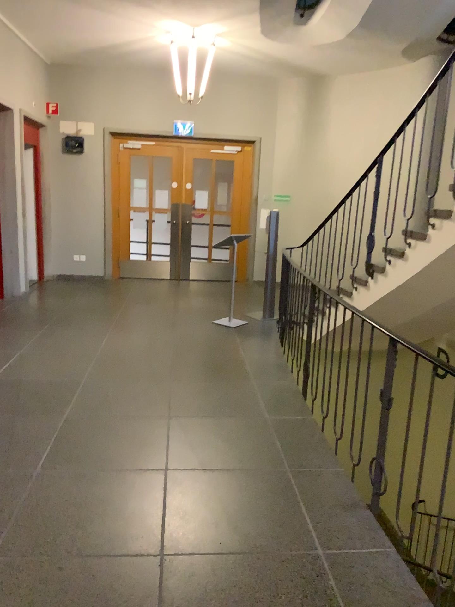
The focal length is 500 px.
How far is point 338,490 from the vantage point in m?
2.62

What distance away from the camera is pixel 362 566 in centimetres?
209

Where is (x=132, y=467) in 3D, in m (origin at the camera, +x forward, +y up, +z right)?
(2.74, -0.93, -0.51)

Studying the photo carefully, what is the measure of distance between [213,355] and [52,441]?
75.9 inches

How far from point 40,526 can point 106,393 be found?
1.49 metres

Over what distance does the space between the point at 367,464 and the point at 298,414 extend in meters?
1.00

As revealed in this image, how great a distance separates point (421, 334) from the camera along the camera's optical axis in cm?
447

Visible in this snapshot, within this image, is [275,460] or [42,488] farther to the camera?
[275,460]

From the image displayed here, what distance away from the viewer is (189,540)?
7.19 ft

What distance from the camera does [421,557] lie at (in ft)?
6.70

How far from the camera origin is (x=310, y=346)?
3.89 metres

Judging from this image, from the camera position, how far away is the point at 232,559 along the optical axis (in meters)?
2.10

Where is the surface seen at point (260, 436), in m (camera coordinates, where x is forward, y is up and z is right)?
(3.19, -0.88, 0.22)

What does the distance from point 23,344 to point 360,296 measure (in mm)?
3111

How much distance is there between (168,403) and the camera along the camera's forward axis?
359 centimetres

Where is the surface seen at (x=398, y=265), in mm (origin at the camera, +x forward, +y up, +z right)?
(3990, 248, 1360)

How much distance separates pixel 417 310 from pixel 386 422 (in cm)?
219

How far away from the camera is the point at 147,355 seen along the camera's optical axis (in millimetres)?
4520

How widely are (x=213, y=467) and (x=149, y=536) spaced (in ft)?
2.12
